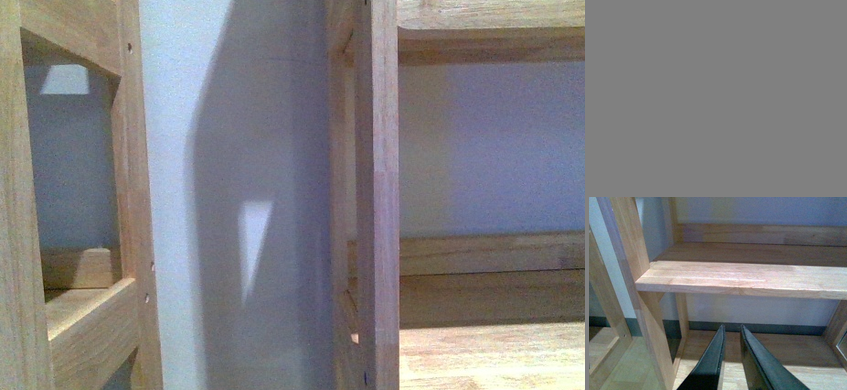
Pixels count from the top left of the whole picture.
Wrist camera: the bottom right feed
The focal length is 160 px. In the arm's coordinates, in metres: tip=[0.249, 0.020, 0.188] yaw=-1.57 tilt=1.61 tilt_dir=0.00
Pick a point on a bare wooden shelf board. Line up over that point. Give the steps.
Bare wooden shelf board: pixel (750, 279)
Where the gripper would land: (728, 388)
Offset right in the picture: about 0.049 m
Offset up in the picture: about 0.193 m
Picture right, in the arm's axes = (cos(yaw), sin(yaw)) = (cos(-1.57), sin(-1.57)) = (0.001, -1.000)
Picture up, in the arm's axes = (-sin(yaw), cos(yaw)) = (1.000, 0.001)
Move = offset right * picture right + offset up * picture up = 0.049 * (0.001, -1.000) + 0.193 * (1.000, 0.001) = (0.193, -0.049) m
New position = tip + move = (0.249, 0.020) + (0.193, -0.049) = (0.442, -0.029) m
Distance to move = sqrt(0.193^2 + (-0.049)^2) = 0.199 m
Lined up before the move (within 0.02 m)? 0.199 >= 0.02, so no
